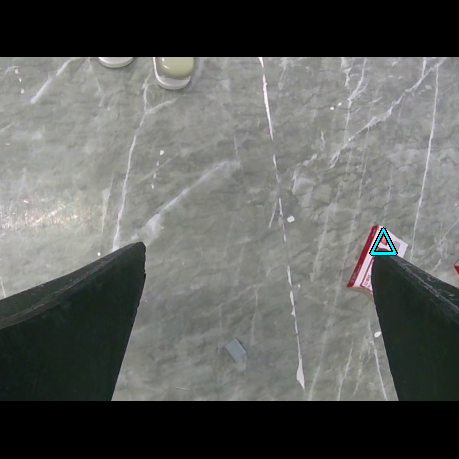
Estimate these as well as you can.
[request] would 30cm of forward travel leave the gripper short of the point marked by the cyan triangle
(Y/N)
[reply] N
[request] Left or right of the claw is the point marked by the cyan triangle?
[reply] Pretty sure it's right.
